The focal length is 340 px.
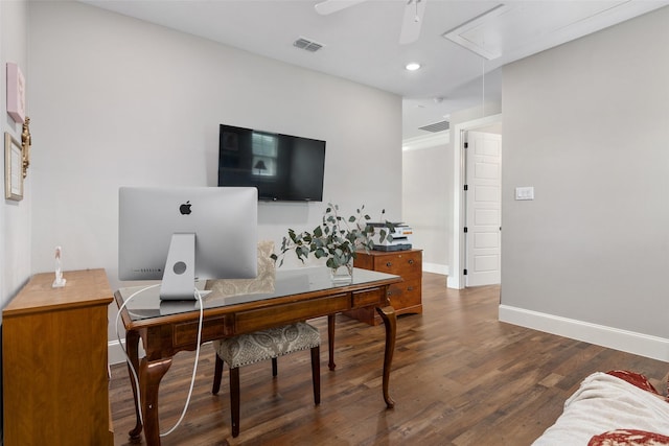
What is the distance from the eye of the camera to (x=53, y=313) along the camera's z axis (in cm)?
144

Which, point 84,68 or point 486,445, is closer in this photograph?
point 486,445

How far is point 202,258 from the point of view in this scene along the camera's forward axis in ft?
4.68

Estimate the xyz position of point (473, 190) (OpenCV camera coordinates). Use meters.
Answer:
(2.10, -0.49, 5.19)

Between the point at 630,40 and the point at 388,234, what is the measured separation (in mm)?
2614

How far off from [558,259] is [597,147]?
1.05 metres

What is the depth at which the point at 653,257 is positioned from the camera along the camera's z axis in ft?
8.87

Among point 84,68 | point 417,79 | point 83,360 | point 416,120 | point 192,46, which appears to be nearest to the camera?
point 83,360

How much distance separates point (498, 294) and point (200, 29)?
475 cm

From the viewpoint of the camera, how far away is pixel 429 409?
6.46 ft

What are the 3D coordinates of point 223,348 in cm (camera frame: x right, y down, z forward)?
(-58, 66, 179)

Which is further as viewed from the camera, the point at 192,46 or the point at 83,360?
the point at 192,46

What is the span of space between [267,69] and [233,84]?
1.35 ft

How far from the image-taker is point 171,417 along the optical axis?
190 centimetres

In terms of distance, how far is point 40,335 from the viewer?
141 cm

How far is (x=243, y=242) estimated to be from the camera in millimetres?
1426

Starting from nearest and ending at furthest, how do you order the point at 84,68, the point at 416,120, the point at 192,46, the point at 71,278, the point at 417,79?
the point at 71,278
the point at 84,68
the point at 192,46
the point at 417,79
the point at 416,120

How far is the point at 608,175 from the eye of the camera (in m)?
2.93

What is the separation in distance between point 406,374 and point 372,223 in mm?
2037

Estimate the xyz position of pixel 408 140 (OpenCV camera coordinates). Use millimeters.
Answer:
(1494, -1674, 6945)

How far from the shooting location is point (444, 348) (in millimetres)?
2883

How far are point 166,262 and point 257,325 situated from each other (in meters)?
0.47

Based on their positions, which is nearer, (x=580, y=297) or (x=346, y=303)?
(x=346, y=303)
